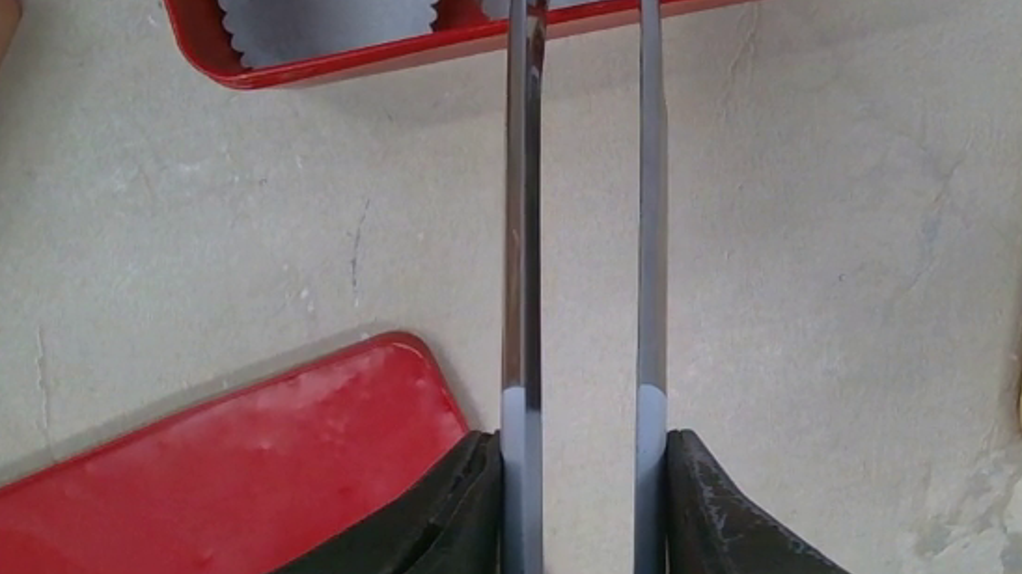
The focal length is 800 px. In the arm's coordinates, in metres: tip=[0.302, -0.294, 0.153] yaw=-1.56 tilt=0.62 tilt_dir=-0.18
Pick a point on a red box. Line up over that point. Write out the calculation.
Red box: pixel (467, 34)
Where the gripper would land: (552, 296)
Gap right in the picture: about -0.023 m
Gap up in the picture: about 0.080 m
Picture right, in the arm's axes = (cos(yaw), sin(yaw)) = (cos(-1.56), sin(-1.56)) = (0.011, -1.000)
Picture up, in the arm's axes = (-sin(yaw), cos(yaw)) = (1.000, 0.011)
Move = gap right * picture right + gap up * picture up = -0.023 * (0.011, -1.000) + 0.080 * (1.000, 0.011) = (0.080, 0.024) m
Target = tip + move = (0.302, -0.294) + (0.080, 0.024) = (0.382, -0.270) m
Distance to move = sqrt(0.080^2 + 0.024^2) = 0.084 m
Lined up before moving (within 0.02 m)? 0.084 >= 0.02, so no
